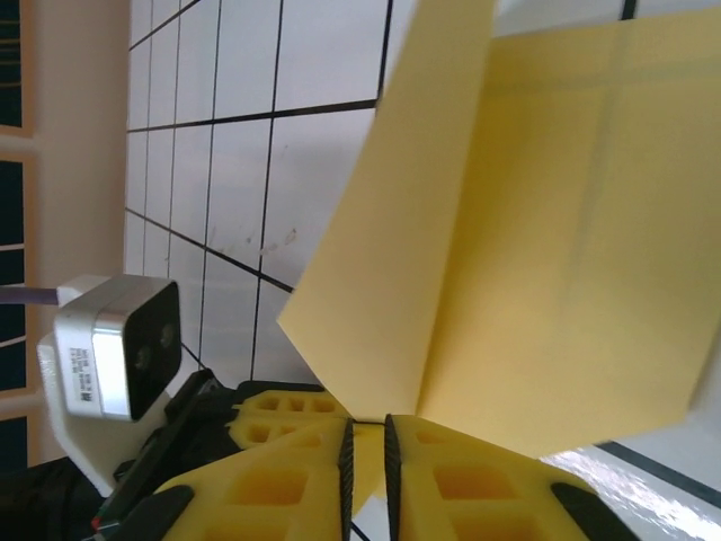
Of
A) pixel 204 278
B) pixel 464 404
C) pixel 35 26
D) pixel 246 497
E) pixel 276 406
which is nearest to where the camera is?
pixel 246 497

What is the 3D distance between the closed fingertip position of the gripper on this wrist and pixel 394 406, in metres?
0.077

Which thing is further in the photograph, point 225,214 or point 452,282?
point 225,214

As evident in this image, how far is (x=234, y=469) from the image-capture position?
0.069 m

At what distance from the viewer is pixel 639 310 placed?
0.117 metres

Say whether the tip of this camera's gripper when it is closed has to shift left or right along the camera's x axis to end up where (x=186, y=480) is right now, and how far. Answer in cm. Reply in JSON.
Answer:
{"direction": "left", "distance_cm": 2.8}

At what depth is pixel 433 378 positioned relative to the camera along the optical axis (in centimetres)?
17.5

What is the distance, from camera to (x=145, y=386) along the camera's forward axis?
15.5 centimetres

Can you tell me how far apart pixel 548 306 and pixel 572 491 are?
0.085 meters

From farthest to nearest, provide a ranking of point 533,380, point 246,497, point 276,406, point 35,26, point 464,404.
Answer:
point 35,26, point 276,406, point 464,404, point 533,380, point 246,497

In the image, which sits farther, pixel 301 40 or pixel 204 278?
pixel 204 278

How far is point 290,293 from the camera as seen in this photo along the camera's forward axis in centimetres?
26.0

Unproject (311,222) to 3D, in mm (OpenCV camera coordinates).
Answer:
(-26, -28, 241)

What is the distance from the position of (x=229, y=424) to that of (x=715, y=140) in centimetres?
18.0

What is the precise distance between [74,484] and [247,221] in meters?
0.177

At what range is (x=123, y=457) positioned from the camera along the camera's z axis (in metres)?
0.168

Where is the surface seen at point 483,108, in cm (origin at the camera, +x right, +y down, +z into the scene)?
(4.3, -5.8, 15.3)

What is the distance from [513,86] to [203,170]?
28.6cm

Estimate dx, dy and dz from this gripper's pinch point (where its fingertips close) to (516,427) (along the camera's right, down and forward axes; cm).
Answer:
(5.0, 1.6, 5.4)

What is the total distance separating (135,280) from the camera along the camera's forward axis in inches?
6.64

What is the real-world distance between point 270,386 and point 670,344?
15.2 cm

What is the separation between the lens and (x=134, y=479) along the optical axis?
15.3cm

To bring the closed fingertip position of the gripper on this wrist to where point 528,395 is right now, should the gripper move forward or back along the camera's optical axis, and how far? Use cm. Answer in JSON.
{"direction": "forward", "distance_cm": 5.0}

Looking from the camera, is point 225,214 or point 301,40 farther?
point 225,214

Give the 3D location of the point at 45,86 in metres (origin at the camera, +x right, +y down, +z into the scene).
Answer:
(-0.394, -0.237, 0.552)

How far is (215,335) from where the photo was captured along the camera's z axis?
13.95 inches

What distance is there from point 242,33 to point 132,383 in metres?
0.255
